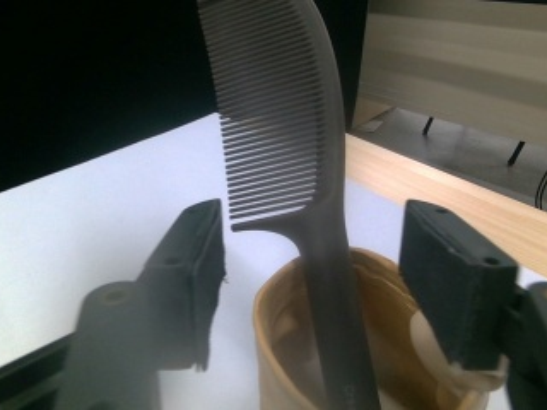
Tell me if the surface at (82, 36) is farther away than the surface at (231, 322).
yes
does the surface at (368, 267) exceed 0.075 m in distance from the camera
yes
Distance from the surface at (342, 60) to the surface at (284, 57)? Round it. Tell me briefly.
roughly 1.16 m
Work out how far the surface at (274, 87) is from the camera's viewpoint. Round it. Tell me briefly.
I'd say 0.12 m.
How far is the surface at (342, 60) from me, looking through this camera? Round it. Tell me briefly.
I'd estimate 1.17 m.
